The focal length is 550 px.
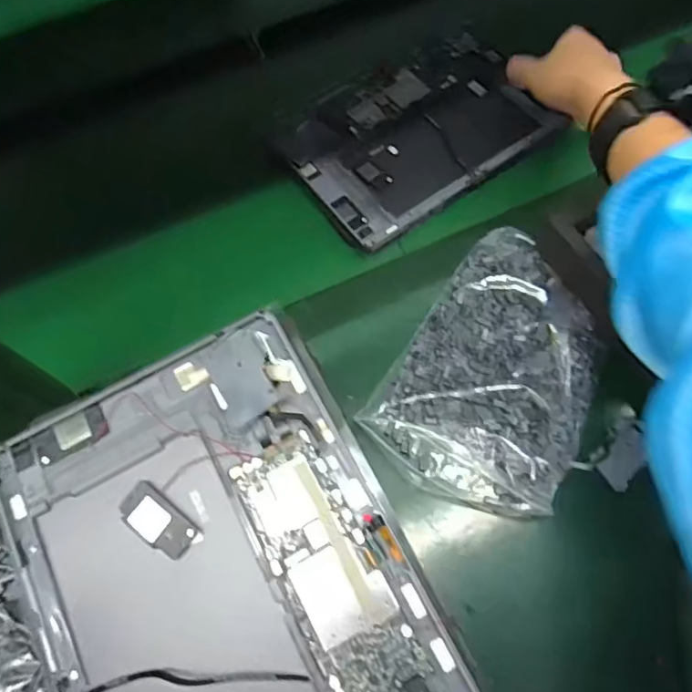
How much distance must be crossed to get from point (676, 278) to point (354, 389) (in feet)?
0.77

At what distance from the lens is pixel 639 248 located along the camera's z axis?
31.0 cm

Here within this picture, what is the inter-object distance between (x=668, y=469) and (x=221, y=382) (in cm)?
23.2

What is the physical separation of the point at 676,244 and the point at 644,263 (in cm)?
2.5

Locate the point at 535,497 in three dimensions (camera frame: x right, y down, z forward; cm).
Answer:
(13.3, 10.6, 38.8)

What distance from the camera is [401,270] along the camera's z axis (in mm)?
478

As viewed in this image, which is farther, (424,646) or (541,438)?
(541,438)

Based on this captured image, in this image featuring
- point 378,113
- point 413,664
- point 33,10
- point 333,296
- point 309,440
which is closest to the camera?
point 413,664

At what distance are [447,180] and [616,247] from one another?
210 mm

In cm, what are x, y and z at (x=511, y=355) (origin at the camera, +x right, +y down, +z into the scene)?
(12.7, 0.7, 42.2)

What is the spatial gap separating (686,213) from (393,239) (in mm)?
250

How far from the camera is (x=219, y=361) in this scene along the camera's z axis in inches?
11.69

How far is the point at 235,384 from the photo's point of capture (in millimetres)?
292

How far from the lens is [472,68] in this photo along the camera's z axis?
565 millimetres

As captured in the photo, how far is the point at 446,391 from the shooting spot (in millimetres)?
419

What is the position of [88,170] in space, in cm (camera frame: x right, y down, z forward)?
(-25.3, -17.3, 54.7)

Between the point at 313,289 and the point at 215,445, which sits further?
the point at 313,289

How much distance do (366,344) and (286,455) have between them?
17.8 cm

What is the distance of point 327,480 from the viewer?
278mm

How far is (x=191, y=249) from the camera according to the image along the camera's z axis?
0.52 metres

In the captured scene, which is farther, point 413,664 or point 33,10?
point 33,10

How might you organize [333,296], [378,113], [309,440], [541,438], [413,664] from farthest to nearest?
[378,113]
[333,296]
[541,438]
[309,440]
[413,664]

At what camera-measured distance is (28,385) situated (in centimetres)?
36.0
